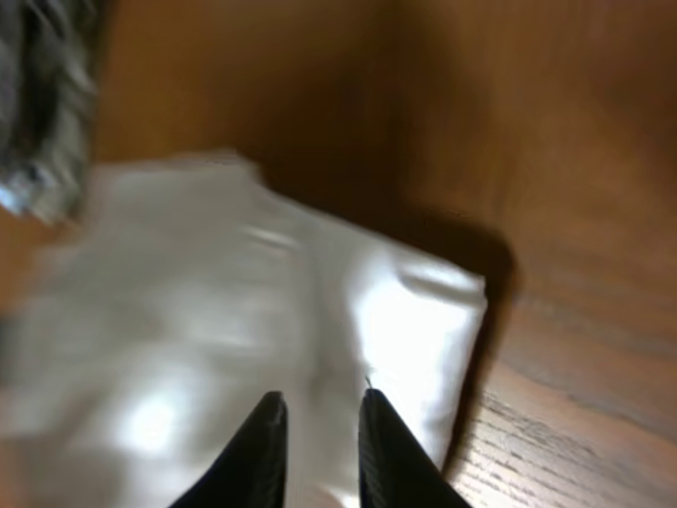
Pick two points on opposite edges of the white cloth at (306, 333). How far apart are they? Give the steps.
Actual size ≈ 18.5 cm
Edge pixels: (3, 336), (475, 332)
Apparent size = sqrt((475 - 3)^2 + (336 - 332)^2) = 472 px
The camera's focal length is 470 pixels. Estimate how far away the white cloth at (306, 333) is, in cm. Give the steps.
Depth = focal length * actual size / apparent size = 470 * 18.5 / 472 = 18.4 cm
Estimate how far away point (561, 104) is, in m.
0.185
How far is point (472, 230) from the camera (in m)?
0.205
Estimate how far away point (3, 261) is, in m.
0.558
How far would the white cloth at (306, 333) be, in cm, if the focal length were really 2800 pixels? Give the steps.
Depth = focal length * actual size / apparent size = 2800 * 18.5 / 472 = 109.7 cm
